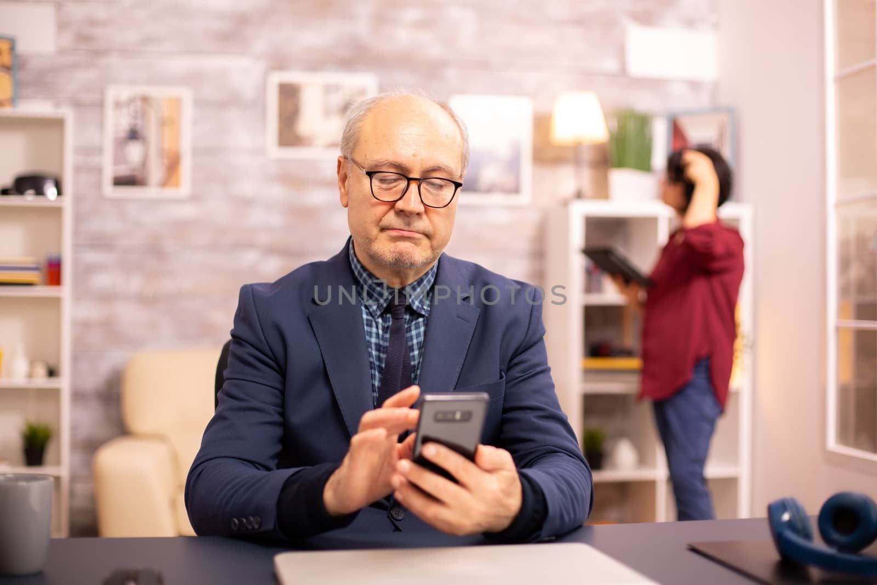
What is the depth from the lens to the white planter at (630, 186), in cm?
385.0
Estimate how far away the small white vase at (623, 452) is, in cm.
374.4
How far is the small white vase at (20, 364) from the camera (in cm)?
340.6
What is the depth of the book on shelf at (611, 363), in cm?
367.6
